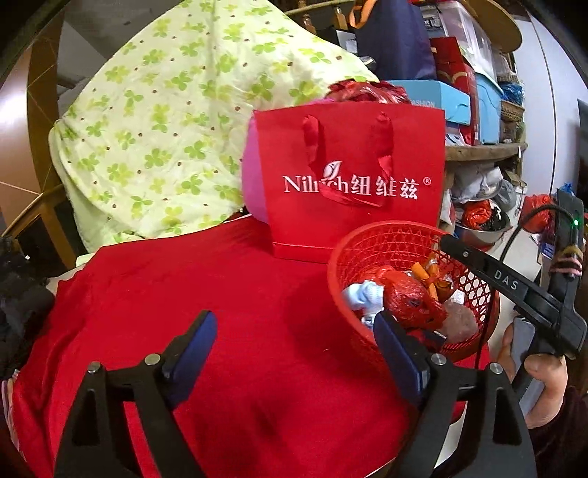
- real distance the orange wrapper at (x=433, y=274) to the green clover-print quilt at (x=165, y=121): 1.136 m
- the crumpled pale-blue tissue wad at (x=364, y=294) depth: 0.229 m
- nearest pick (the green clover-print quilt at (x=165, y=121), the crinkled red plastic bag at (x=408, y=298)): the crinkled red plastic bag
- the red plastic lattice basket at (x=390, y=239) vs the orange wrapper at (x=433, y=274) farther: the red plastic lattice basket
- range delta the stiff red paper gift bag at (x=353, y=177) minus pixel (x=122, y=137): -0.332 m
